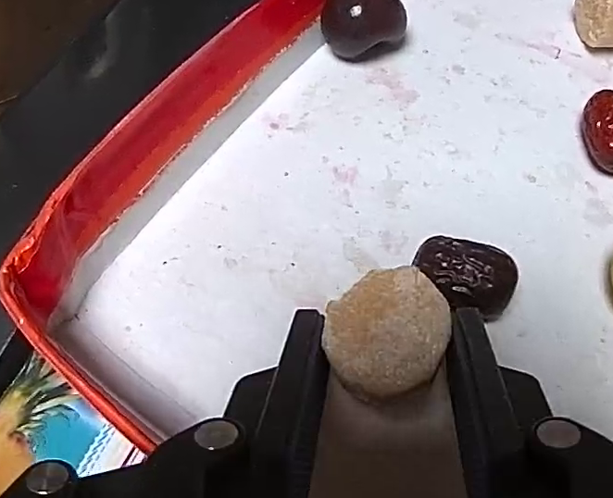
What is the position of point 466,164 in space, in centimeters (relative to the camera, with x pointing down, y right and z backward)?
(-2.6, 4.9, -17.0)

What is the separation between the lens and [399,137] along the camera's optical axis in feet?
0.577

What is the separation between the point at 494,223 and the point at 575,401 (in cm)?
5.7

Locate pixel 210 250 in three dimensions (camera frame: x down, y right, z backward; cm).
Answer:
(0.1, -2.7, -15.8)

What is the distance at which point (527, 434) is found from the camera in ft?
0.259

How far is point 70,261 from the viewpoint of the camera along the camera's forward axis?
14.3 centimetres

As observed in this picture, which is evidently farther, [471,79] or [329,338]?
[471,79]

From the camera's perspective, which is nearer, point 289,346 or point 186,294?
point 289,346

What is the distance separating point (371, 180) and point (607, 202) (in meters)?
0.076

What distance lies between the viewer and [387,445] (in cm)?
13.1

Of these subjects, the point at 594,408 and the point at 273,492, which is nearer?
the point at 273,492

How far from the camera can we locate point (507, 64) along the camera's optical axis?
0.192 metres

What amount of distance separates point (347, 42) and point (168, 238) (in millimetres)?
88

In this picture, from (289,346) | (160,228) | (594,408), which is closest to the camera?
(289,346)

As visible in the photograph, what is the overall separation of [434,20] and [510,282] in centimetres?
12.0

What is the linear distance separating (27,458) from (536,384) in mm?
122

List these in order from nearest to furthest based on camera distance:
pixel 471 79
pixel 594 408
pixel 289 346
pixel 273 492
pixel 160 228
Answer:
pixel 273 492 < pixel 289 346 < pixel 594 408 < pixel 160 228 < pixel 471 79

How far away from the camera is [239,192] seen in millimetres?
168

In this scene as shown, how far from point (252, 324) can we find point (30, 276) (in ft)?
0.190

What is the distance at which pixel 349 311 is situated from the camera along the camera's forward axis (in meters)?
0.112

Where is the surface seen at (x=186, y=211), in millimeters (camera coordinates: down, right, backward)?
(-10, -35, -165)

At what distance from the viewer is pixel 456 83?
0.613 feet

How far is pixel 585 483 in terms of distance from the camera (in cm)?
6.6
